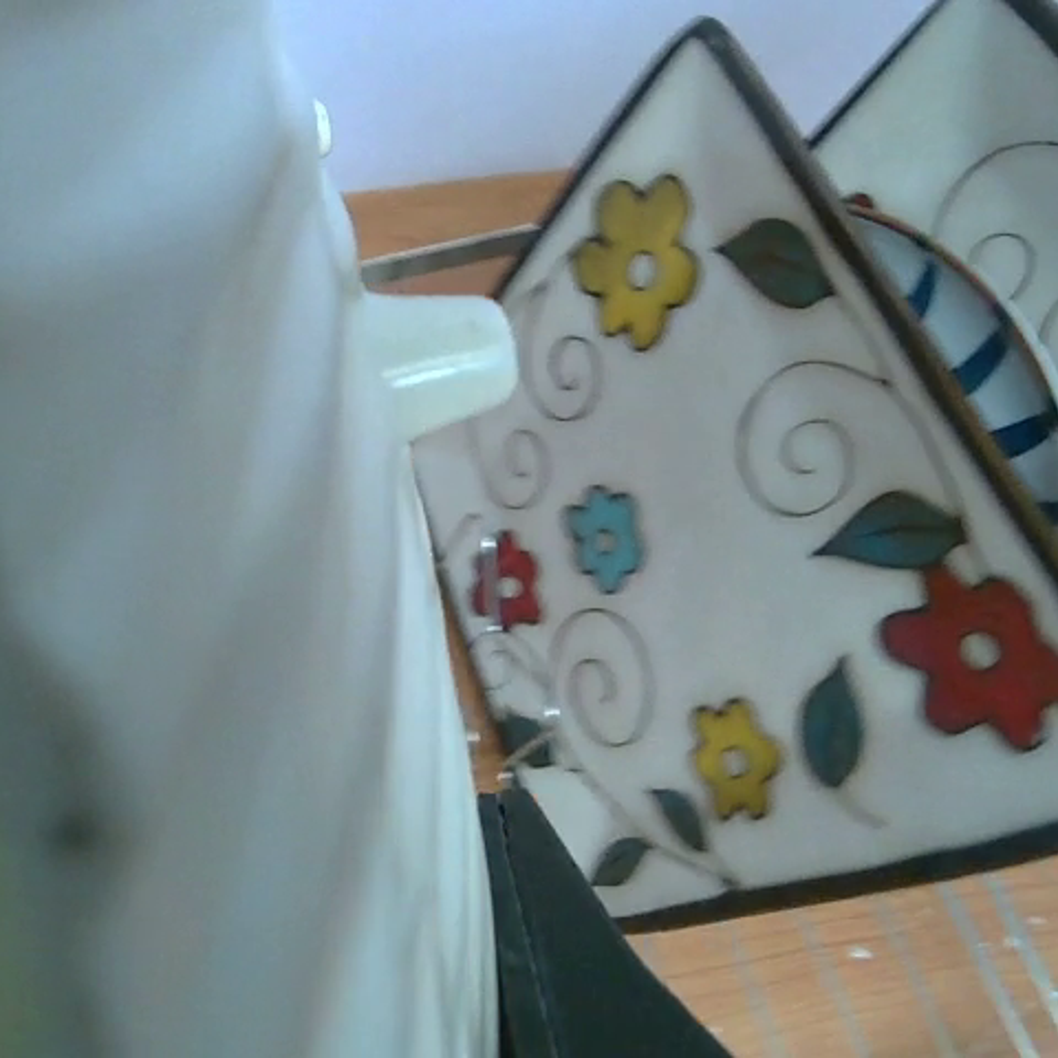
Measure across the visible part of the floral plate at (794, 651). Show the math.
Physical span ~ 21.3 cm
Edge pixels: (529, 250), (927, 877)
Span in pixels = sqrt((927 - 529)**2 + (877 - 250)**2) = 743 px
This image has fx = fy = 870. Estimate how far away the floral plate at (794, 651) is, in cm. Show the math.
Depth = focal length * physical span / span in pixels = 870 * 21.3 / 743 = 24.9 cm
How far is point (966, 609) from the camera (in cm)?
18.3
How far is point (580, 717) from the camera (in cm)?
30.4
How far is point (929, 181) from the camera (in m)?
0.264
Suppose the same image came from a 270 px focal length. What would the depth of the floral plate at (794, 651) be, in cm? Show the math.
Depth = focal length * physical span / span in pixels = 270 * 21.3 / 743 = 7.7 cm
